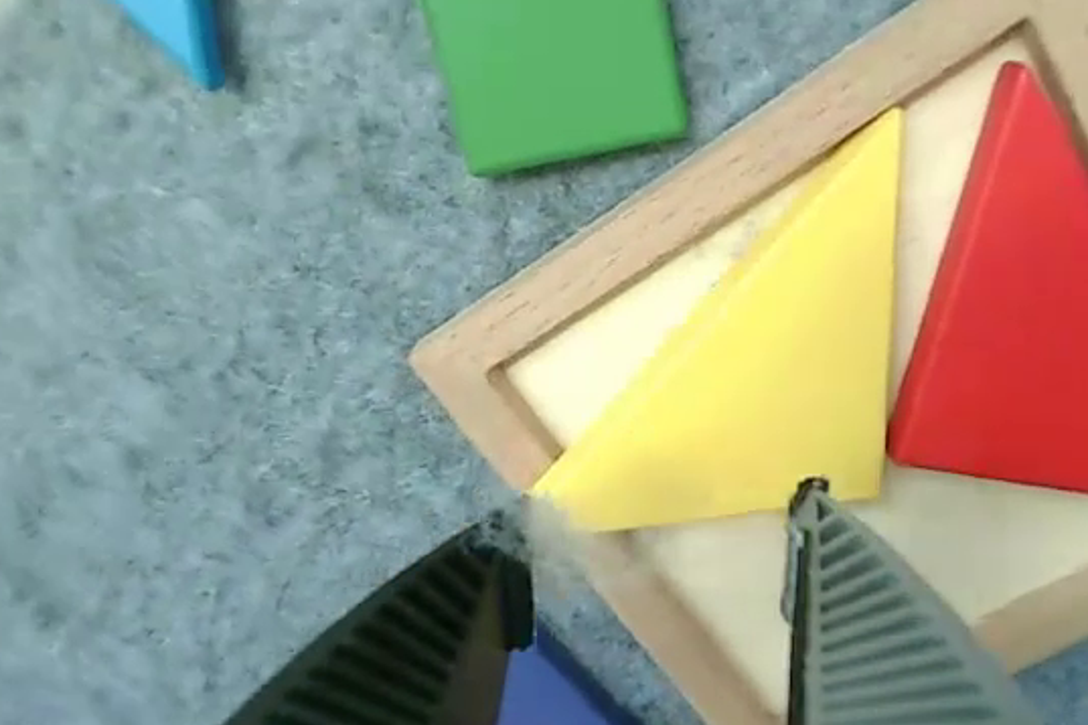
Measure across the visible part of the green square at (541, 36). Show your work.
Real size ≈ 3.5 cm
Endpoints: (436, 57), (669, 11)
Size in pixels = sqrt((669 - 436)^2 + (57 - 11)^2) = 237 px
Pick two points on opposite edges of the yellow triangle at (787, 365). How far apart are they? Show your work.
Real size ≈ 4.2 cm
Endpoints: (705, 292), (884, 451)
Size in pixels = sqrt((884 - 705)^2 + (451 - 292)^2) = 239 px
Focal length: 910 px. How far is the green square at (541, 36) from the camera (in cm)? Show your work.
Depth = focal length * real size / size in pixels = 910 * 3.5 / 237 = 13.4 cm
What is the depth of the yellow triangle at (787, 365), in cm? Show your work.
Depth = focal length * real size / size in pixels = 910 * 4.2 / 239 = 16.0 cm
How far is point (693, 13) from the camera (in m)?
0.141
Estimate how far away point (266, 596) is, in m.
0.189
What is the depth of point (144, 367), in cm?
16.9
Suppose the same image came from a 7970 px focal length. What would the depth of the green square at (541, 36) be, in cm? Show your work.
Depth = focal length * real size / size in pixels = 7970 * 3.5 / 237 = 117.7 cm
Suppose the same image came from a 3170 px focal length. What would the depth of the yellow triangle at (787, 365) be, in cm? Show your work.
Depth = focal length * real size / size in pixels = 3170 * 4.2 / 239 = 55.7 cm
